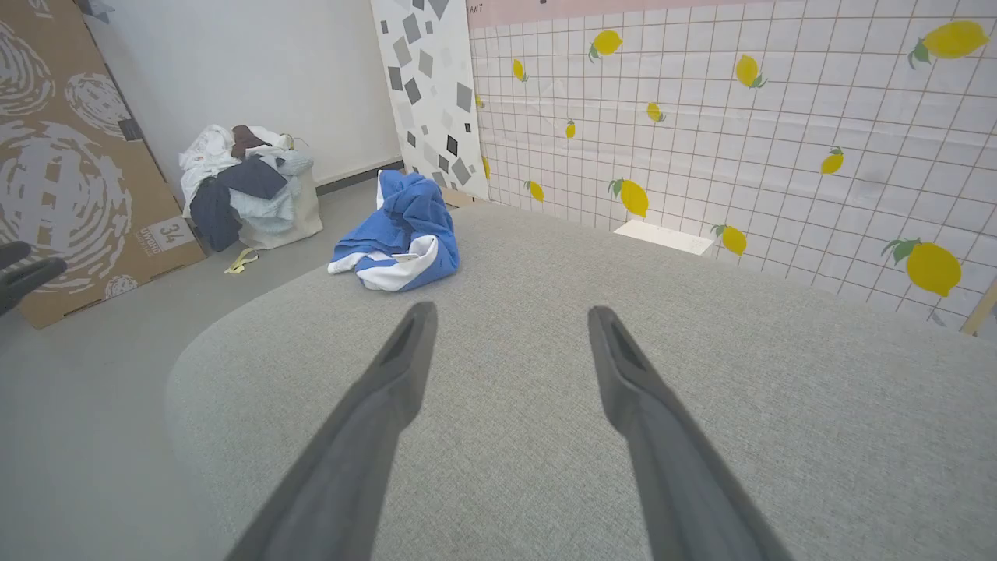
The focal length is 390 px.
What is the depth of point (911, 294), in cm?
67.7
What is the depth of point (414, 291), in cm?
43.5
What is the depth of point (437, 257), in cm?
42.0
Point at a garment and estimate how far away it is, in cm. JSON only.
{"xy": [213, 216], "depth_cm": 134.6}
